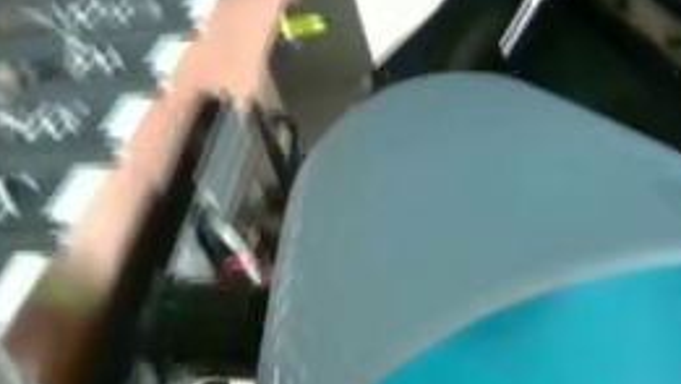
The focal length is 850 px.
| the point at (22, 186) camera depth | 0.41 meters. |
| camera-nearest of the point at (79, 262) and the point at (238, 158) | The point at (79, 262). |
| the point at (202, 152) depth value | 0.62 meters. |
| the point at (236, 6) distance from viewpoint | 0.71 meters. |
